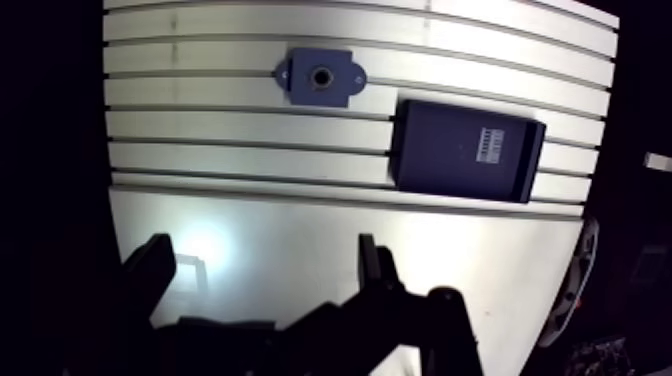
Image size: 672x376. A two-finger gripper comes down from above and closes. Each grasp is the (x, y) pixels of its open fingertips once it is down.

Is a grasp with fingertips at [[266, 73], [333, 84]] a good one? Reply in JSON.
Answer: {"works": false, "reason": "finger_hits_object"}

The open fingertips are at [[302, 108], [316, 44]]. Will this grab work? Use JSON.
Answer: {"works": true}

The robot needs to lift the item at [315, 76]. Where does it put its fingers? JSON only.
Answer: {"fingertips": [[318, 110], [323, 43]]}

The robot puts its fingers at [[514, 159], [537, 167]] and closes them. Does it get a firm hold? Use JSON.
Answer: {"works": true}

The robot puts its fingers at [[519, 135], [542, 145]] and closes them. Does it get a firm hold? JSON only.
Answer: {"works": true}

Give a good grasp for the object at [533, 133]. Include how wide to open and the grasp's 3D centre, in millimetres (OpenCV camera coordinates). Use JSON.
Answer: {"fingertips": [[505, 186], [541, 166]], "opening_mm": 69, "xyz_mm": [290, -33, 528]}

